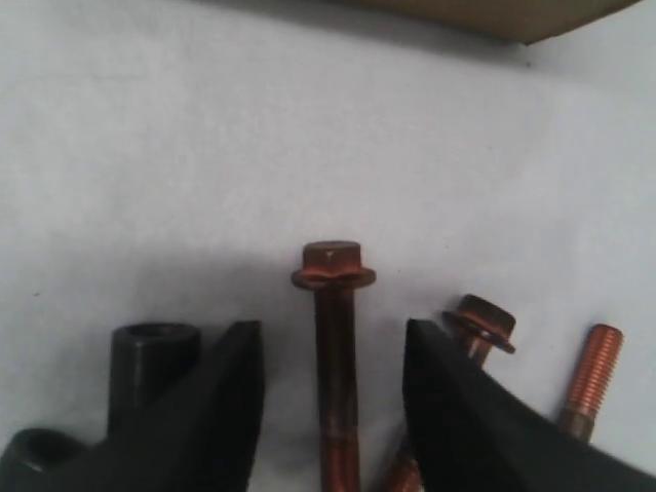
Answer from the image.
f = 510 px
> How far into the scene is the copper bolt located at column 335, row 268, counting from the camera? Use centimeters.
About 11.3 centimeters.
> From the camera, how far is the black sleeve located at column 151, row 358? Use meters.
About 0.096 meters.
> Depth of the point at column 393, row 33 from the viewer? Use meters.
About 0.126 meters.
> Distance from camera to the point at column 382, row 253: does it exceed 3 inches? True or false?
True.
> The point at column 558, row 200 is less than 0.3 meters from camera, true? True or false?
True.
